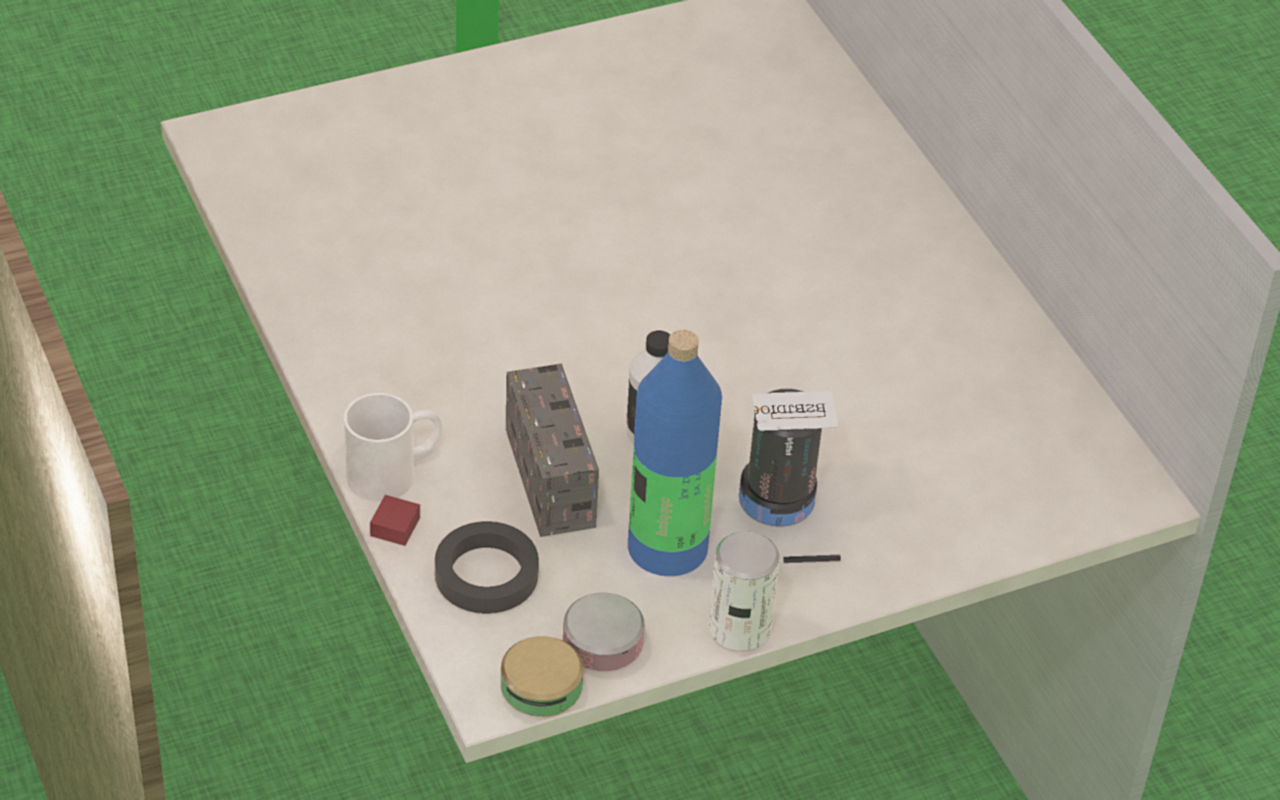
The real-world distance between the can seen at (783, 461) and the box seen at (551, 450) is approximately 0.25 meters.
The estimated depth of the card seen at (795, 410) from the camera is 3.01 meters.
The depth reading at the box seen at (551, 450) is 3.02 meters.
